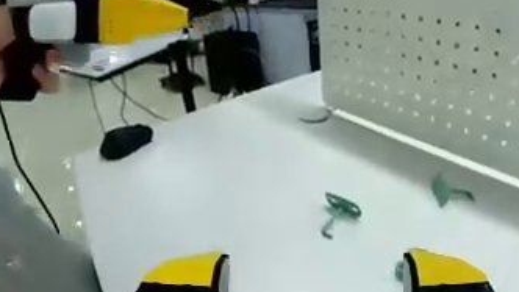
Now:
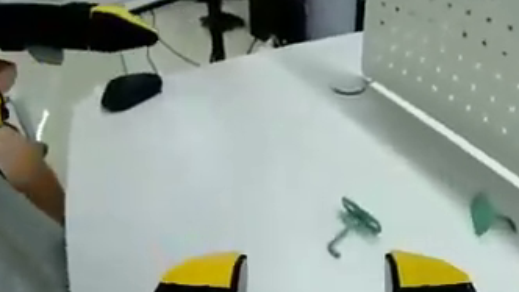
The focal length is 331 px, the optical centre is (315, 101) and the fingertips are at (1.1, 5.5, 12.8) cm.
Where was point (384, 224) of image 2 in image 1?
[362, 208]
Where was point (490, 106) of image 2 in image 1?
[449, 113]
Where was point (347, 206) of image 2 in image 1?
[330, 200]
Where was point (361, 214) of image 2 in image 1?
[344, 203]
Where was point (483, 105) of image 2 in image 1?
[443, 113]
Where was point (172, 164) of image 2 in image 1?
[176, 194]
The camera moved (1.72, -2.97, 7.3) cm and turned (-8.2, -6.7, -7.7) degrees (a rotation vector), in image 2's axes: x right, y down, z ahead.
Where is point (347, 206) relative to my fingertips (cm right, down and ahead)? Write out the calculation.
In image 1: (330, 200)
Lens distortion: small
With the camera's turn undone = (330, 200) rotated by (8.2, 6.7, 7.7) degrees = (358, 155)
Parallax in y = 155 − 206 = -51 px
Pixels from centre = 155 − 101 = 54 px
Depth = (focal length × move down − pixels from centre × move ahead) ÷ parallax = (331 × (-2.97) − 54 × 7.3) ÷ (-51) = (-983.07 − 394.2) ÷ (-51) = -1377.27 ÷ (-51) = 27.0 cm
Right of the camera ≈ 2.8 cm
Down from the camera ≈ 9.0 cm
Offset = (right, down, depth) − fingertips = (2.8, 9.0, 27.0) − (1.1, 5.5, 12.8) = (1.7, 3.5, 14.2) cm
Between the fingers? no
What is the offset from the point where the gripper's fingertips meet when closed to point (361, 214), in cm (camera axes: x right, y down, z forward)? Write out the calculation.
In image 1: (344, 203)
Lens distortion: small
With the camera's turn undone = (344, 203) rotated by (8.2, 6.7, 7.7) degrees = (371, 160)
Parallax in y = 160 − 214 = -54 px
Pixels from centre = 160 − 101 = 59 px
Depth = (focal length × move down − pixels from centre × move ahead) ÷ parallax = (331 × (-2.97) − 59 × 7.3) ÷ (-54) = (-983.07 − 430.7) ÷ (-54) = -1413.77 ÷ (-54) = 26.2 cm
Right of the camera ≈ 3.9 cm
Down from the camera ≈ 9.4 cm
Offset = (right, down, depth) − fingertips = (3.9, 9.4, 26.2) − (1.1, 5.5, 12.8) = (2.8, 3.9, 13.4) cm
Between the fingers? no
